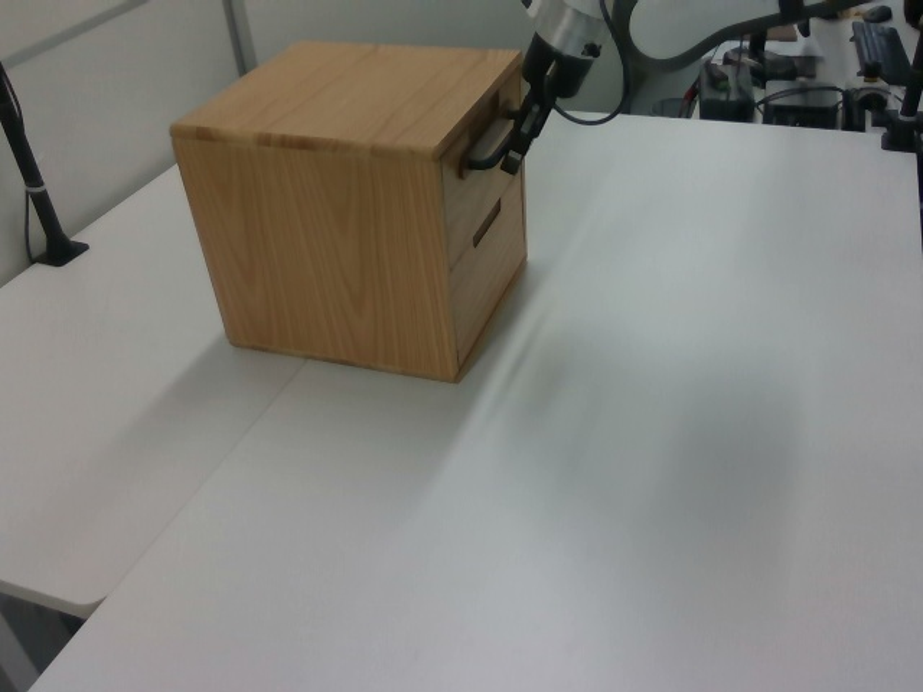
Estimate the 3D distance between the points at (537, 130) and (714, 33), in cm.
27.7
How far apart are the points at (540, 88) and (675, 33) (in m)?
0.209
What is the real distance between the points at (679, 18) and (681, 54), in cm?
3.6
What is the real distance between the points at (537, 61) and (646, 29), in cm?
18.4
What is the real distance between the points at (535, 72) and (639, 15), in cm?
18.8
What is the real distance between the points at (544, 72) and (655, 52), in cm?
17.7
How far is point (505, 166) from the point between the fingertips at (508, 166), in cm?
0.8
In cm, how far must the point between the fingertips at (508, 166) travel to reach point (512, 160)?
2.3
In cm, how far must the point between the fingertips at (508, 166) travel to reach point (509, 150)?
3.3
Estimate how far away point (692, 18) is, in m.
0.824
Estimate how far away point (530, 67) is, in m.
1.007
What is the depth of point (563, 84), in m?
1.003
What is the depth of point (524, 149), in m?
1.063
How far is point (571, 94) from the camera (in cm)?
102.1
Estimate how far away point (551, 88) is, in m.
1.006
